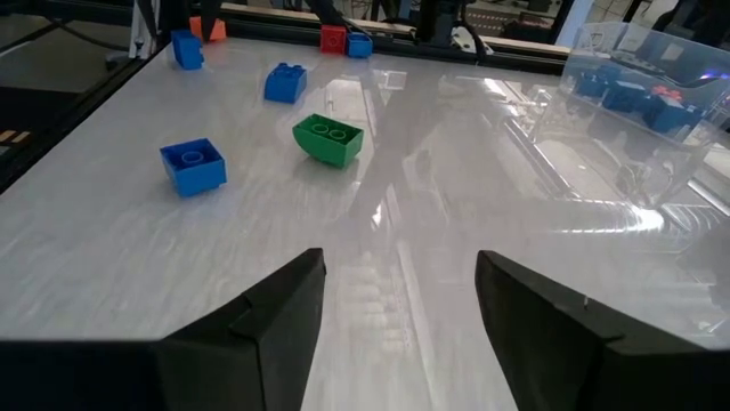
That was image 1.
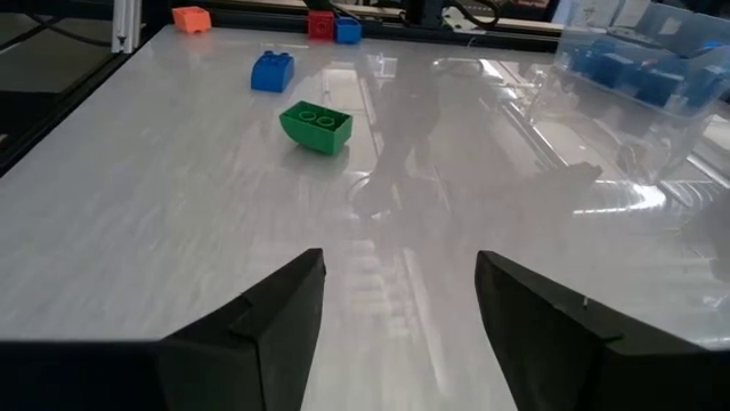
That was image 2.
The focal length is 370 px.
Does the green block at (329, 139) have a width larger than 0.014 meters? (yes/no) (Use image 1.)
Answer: Yes.
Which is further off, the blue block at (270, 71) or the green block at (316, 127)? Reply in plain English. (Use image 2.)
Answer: the blue block
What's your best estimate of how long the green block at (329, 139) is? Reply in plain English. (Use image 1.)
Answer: 0.053 meters, roughly.
